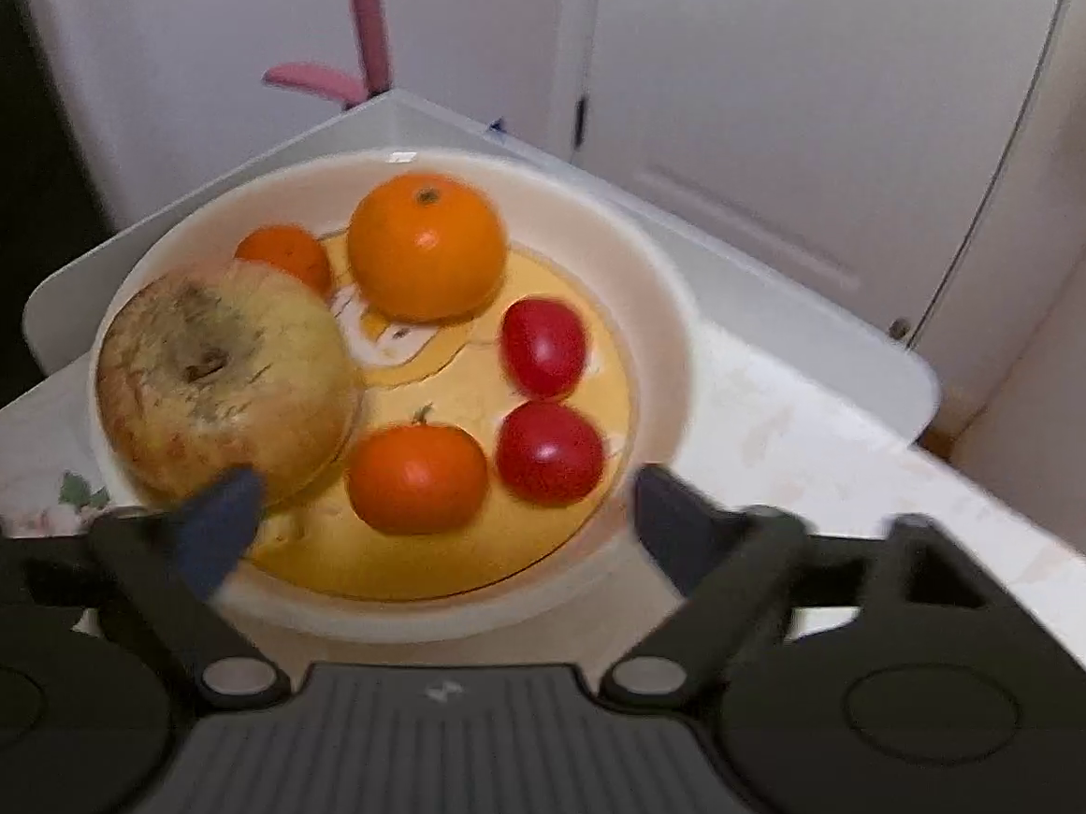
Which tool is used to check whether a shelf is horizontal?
A spirit level
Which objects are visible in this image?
Bowl, apple, orange fruits, two small red items, gripper
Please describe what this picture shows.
A dark gripper is positioned in front of a white bowl that holds an apple, orange citrus-like fruits and two small red items.
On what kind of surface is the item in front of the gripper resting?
A pale, floral-patterned surface
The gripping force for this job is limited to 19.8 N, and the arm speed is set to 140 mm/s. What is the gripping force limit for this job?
The gripping force is limited to 19.8 N.
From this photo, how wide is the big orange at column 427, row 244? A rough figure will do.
6 cm
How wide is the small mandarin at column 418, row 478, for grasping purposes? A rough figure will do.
4 cm
